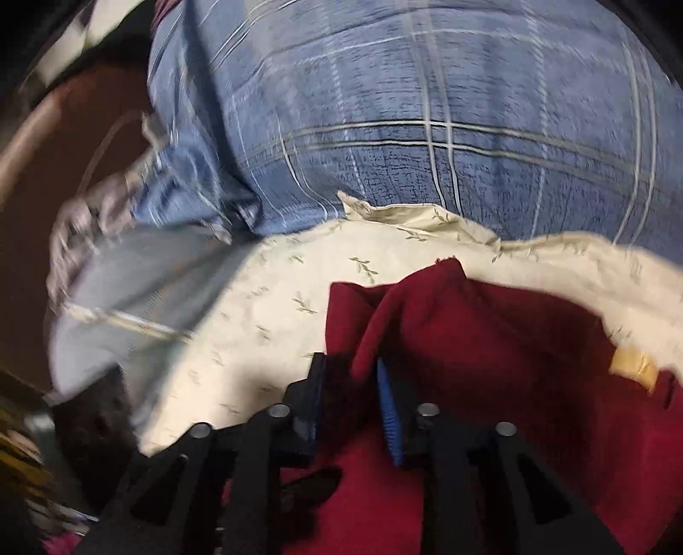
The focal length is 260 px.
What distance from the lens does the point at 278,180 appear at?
9.96 inches

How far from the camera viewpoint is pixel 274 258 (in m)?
0.261

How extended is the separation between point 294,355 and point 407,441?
12.3 centimetres

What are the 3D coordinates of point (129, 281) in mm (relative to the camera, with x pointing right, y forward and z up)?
(-283, 260, 14)

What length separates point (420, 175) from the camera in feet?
0.570

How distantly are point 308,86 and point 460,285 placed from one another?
0.626ft

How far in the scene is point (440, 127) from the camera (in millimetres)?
141

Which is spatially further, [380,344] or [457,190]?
[457,190]

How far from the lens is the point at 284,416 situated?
7.3 cm

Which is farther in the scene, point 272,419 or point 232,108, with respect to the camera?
point 232,108

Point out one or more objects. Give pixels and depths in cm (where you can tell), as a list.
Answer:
- big blue plaid pillow (427, 128): 14.6 cm
- tan label (632, 367)
- cream pillow (273, 308): 21.4 cm

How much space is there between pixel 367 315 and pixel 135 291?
312mm

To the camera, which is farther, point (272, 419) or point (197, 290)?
point (197, 290)

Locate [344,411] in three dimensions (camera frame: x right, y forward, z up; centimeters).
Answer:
(0.0, 10.0, -4.9)

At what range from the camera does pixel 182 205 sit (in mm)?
280

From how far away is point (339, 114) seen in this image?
0.171m

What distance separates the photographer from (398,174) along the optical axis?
0.182 metres

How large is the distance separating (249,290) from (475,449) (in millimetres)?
239
